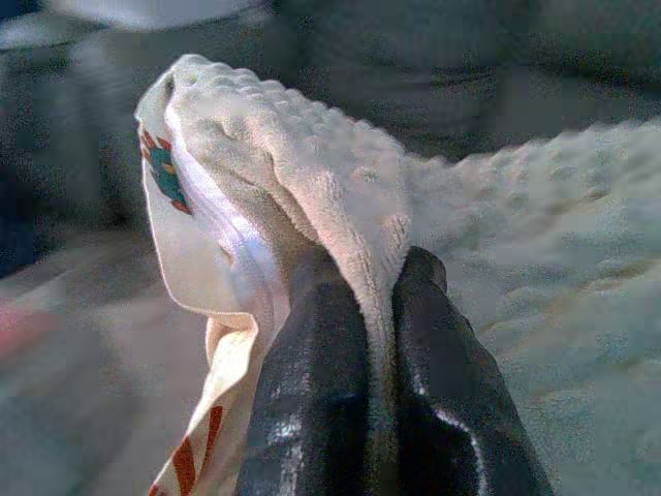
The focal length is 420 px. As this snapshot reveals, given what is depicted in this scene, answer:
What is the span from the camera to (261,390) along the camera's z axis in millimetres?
61

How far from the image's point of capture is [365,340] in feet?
0.210

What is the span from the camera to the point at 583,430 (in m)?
0.080

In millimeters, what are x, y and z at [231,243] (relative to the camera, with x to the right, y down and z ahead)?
(-27, -1, 109)

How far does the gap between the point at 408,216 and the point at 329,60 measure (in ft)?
3.348

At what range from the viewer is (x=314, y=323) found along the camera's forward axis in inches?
2.52

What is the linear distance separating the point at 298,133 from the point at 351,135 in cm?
2.8

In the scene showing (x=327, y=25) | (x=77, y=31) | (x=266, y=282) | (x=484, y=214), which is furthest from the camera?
(x=327, y=25)

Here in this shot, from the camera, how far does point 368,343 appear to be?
6.5 centimetres

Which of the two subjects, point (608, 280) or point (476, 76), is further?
point (476, 76)

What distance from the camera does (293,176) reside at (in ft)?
0.314

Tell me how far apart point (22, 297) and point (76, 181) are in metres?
0.305

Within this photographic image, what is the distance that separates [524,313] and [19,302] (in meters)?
1.190

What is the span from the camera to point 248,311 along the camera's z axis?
0.335 feet

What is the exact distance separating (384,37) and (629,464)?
3.325 feet

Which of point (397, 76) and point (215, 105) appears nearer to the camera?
point (215, 105)

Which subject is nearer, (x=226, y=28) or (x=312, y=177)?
(x=312, y=177)

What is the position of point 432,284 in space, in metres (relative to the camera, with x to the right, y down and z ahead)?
(0.017, 0.006, 0.076)

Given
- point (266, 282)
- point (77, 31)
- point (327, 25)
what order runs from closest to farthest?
point (266, 282) → point (77, 31) → point (327, 25)

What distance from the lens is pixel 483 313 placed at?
0.323 feet

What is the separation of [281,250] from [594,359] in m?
0.072

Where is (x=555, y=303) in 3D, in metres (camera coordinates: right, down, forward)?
(0.053, 0.013, 0.103)

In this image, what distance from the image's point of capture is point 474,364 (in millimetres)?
61
